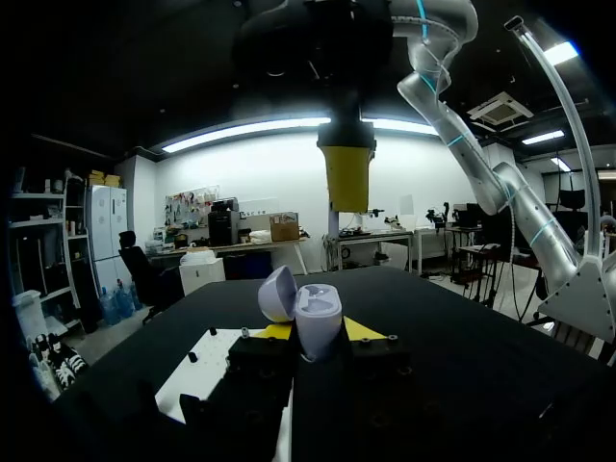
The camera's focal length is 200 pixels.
Q1. So how far away from us is the spot at pixel <262, 235> in this picture? Give it in feet.
A1. 8.3ft

Q2. How far is the spot at pixel <273, 148> from me, looking through this camera? Give it in feet.
A2. 9.8ft

Q3. Figure out whether the spot at pixel <383, 172> or the spot at pixel <414, 218> is nearer the camera.
A3. the spot at pixel <414, 218>

Q4. From the camera, how far is the spot at pixel <225, 269>? Give it in feet.
A4. 8.5ft

Q5. Say whether the spot at pixel <282, 249> sits closer to the lens than the spot at pixel <303, 322> does.
A5. no

